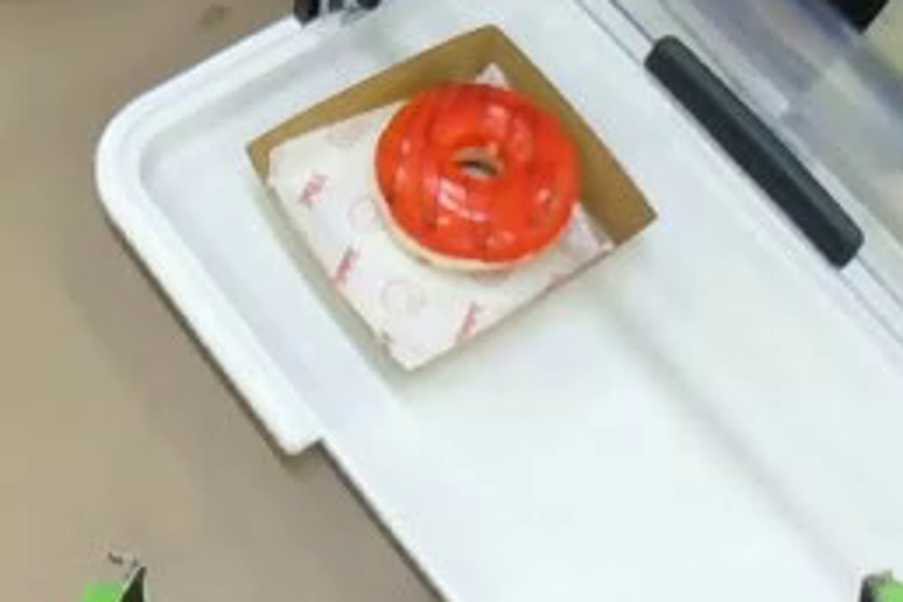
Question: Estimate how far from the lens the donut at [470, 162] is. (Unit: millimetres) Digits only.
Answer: 566

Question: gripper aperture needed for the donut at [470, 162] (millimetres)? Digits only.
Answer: 91

